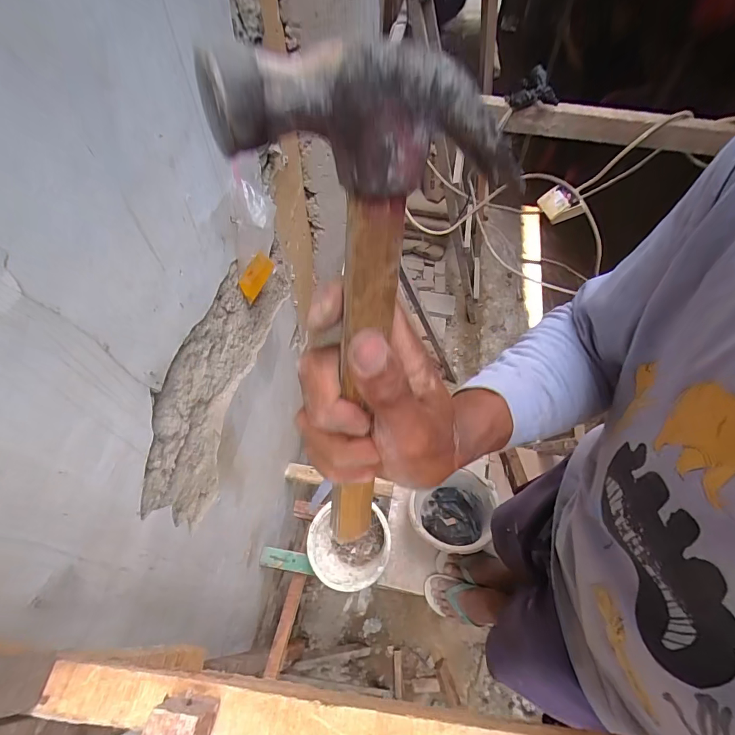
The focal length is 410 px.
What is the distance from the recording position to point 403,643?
2108mm

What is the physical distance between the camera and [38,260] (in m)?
0.379

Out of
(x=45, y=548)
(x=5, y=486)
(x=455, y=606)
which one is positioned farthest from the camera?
(x=455, y=606)

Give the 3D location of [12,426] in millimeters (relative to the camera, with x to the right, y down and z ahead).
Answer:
(-335, 55, 387)

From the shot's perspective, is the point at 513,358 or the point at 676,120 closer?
the point at 513,358

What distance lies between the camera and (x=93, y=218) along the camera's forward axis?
433 mm

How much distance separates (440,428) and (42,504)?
0.456 m

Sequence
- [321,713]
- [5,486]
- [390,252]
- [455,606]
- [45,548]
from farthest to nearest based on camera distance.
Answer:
[455,606] → [45,548] → [5,486] → [321,713] → [390,252]

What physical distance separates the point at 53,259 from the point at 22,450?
189 millimetres

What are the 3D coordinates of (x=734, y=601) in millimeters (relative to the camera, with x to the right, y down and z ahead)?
(172, 109, 192)

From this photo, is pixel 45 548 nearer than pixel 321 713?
No

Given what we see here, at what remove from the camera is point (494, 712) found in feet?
6.389

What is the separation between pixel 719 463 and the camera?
0.202 m

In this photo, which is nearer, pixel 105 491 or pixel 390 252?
pixel 390 252

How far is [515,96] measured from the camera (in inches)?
37.76

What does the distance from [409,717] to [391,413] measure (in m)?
0.281

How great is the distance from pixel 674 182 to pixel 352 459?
148.8 cm

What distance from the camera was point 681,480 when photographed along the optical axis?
0.740ft

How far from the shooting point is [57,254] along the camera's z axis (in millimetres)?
399

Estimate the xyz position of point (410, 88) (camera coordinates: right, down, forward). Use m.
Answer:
(0.014, -0.092, 0.136)

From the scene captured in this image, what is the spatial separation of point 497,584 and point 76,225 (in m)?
1.274

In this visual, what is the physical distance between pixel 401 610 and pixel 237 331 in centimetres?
199.7

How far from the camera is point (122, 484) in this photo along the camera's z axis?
21.92 inches
